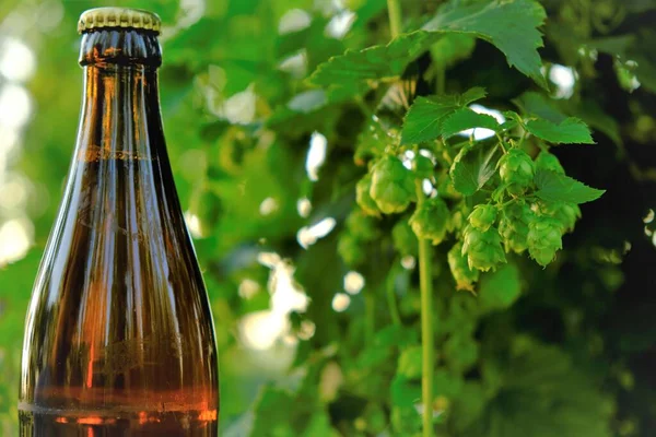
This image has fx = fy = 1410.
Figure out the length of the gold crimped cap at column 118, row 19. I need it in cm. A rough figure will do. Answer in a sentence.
In the real world, the longest dimension of the gold crimped cap at column 118, row 19 is about 4 cm.
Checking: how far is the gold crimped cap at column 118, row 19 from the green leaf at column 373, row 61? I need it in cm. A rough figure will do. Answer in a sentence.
The gold crimped cap at column 118, row 19 and the green leaf at column 373, row 61 are 12 cm apart.
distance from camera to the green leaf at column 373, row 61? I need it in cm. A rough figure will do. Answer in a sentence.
From where the picture was taken, the green leaf at column 373, row 61 is about 61 cm away.
